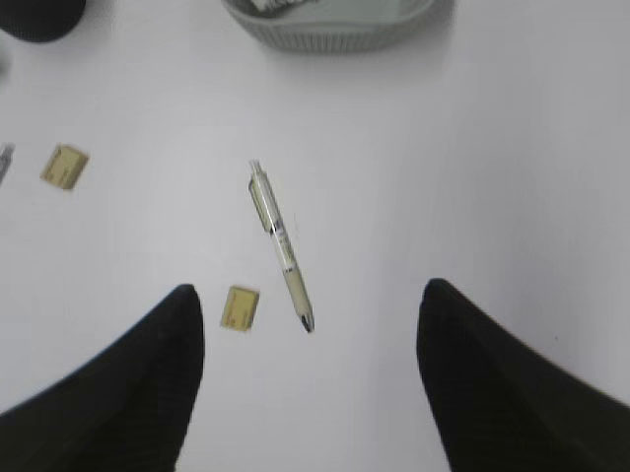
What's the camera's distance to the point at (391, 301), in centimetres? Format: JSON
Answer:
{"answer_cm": 39.1}
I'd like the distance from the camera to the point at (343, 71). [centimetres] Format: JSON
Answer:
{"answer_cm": 38.5}
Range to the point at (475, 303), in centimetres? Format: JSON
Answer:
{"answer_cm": 39.1}
